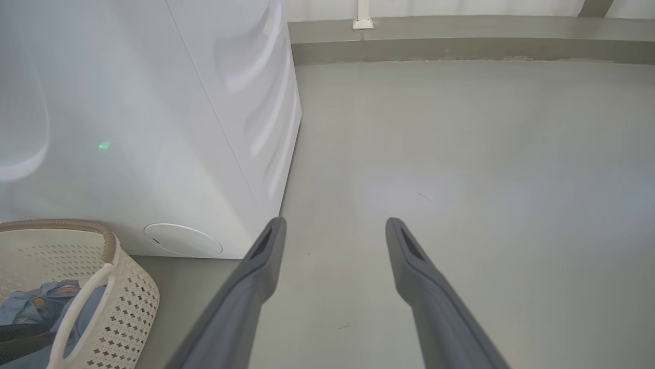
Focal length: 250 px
Prompt: I'd like the distance from the camera to pixel (252,226).
(1) 43.1 inches
(2) 13.1 inches
(3) 23.8 inches
Response: 2

Prompt: From this vantage point, how far off is the basket at (128,302)?
(1) 11.9 inches
(2) 5.5 inches
Response: 1

Prompt: Which is more close to camera, pixel (384,79) or pixel (364,251)?
(1) pixel (384,79)
(2) pixel (364,251)
Response: 2

Prompt: Pixel (476,307) or pixel (420,274): which one is farther away from the camera?
(1) pixel (420,274)
(2) pixel (476,307)
Response: 2

Prompt: From the camera, how far is the round cover at (183,240)?
(1) 13.8 inches
(2) 6.6 inches
Response: 1

Prompt: Is the camera closer to pixel (143,295) than to pixel (402,267)?
(1) Yes
(2) No
Response: 2

Prompt: I need the actual distance from pixel (364,251) to the basket at (128,302), not the on-screen one.
(1) 12.7 inches
(2) 68.5 inches
(3) 22.2 inches
(4) 39.0 inches
Response: 1

